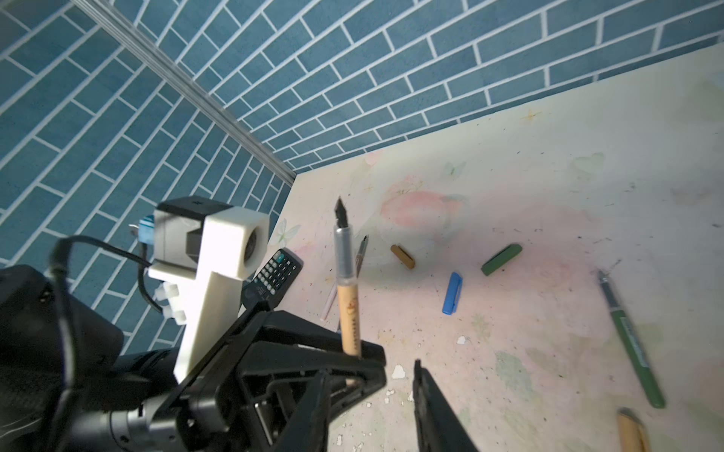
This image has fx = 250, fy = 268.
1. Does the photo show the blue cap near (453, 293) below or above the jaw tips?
above
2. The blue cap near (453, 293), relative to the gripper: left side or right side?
right
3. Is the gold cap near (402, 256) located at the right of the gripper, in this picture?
yes
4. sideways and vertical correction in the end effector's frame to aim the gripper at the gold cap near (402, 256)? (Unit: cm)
6.4cm right / 14.0cm down
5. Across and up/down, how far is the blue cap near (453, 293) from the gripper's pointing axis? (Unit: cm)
12.5cm right / 14.5cm down
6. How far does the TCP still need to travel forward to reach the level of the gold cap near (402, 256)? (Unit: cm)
approx. 31.7cm
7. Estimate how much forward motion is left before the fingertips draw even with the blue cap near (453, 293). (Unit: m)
approx. 0.230m
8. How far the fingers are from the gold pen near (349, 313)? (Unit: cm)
approx. 4.3cm
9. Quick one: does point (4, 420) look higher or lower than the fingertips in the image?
lower
